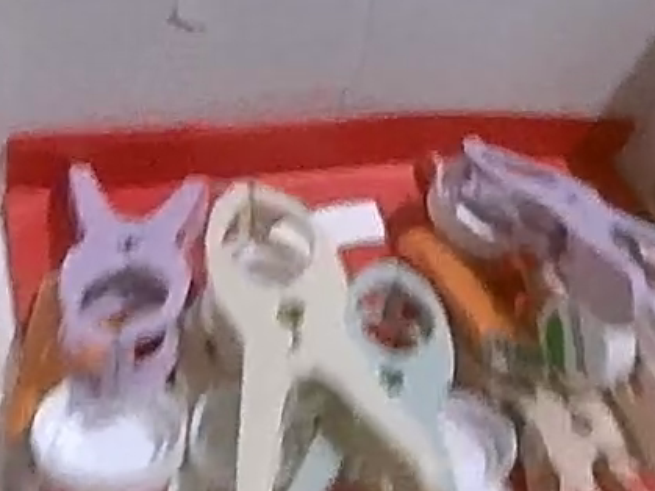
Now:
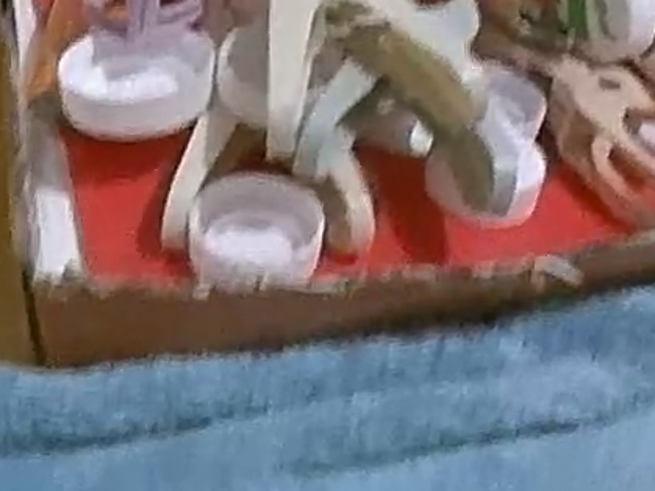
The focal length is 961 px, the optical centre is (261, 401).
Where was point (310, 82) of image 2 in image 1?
[279, 467]
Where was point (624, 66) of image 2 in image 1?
[599, 397]
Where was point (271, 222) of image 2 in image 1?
out of view
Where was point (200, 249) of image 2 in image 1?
out of view
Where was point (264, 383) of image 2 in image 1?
out of view
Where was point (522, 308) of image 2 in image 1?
out of view
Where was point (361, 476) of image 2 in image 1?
out of view
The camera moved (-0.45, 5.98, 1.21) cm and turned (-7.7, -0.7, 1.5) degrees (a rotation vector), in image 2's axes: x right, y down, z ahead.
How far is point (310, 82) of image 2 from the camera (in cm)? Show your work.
In image 1: (279, 467)
Lens distortion: too large to triangulate
Estimated depth ≈ 21.4 cm
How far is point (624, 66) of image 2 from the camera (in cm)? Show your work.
In image 1: (599, 397)
Lens distortion: too large to triangulate
Estimated depth ≈ 26.7 cm
